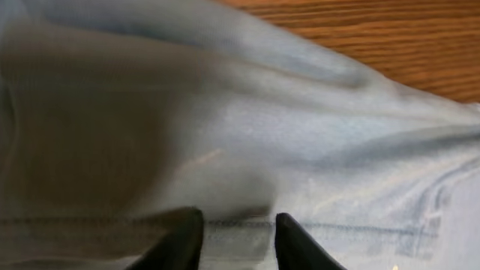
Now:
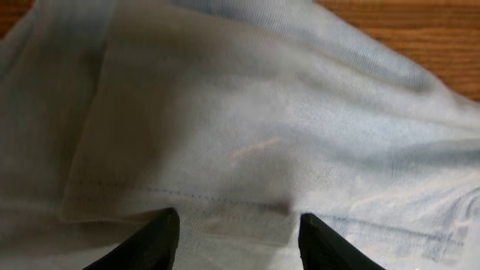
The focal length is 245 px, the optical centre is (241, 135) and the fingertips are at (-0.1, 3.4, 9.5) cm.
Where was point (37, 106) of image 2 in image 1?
out of view
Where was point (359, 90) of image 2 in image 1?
[289, 92]
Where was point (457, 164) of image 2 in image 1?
[412, 155]
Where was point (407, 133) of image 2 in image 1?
[361, 129]
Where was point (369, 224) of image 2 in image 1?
[334, 227]
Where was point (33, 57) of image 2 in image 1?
out of view
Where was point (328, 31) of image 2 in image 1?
[254, 36]
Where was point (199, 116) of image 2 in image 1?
[132, 136]
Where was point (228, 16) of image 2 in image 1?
[144, 33]
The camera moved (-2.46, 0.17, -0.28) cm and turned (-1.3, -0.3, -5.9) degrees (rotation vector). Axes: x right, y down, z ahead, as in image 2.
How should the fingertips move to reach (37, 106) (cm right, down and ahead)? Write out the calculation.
Match in image 1: out of view, so can't triangulate
Depth ≈ 8.1 cm
Right of the camera = (x - centre x) × depth / focal length = (37 - 241) × 8.1 / 245 = -6.7 cm
Down from the camera = (y - centre y) × depth / focal length = (106 - 135) × 8.1 / 245 = -1.0 cm
Offset = (right, down, depth) - fingertips = (-6.7, -1.0, 8.1) - (-0.1, 3.4, 9.5) = (-6.6, -4.4, -1.4) cm
Is that point where the fingertips would close? no
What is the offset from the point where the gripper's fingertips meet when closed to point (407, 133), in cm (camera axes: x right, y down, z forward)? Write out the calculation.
Match in image 1: (361, 129)
Lens distortion: small
With the camera's turn undone = (361, 129) rotated by (1.3, 0.3, 5.9) degrees = (363, 136)
Parallax in x = 363 - 407 = -44 px
Pixels from centre = 363 - 241 = 122 px
Depth = (focal length × move right - pixels from centre × move ahead) / parallax = (245 × (-2.46) - 122 × (-0.28)) / (-44) = (-602.7 - (-34.16)) / (-44) = -568.54 / (-44) = 12.9 cm
Right of the camera ≈ 8.9 cm
Down from the camera ≈ -0.1 cm
Offset = (right, down, depth) - fingertips = (8.9, -0.1, 12.9) - (-0.1, 3.4, 9.5) = (9.0, -3.5, 3.4) cm
Is that point where the fingertips would close? no
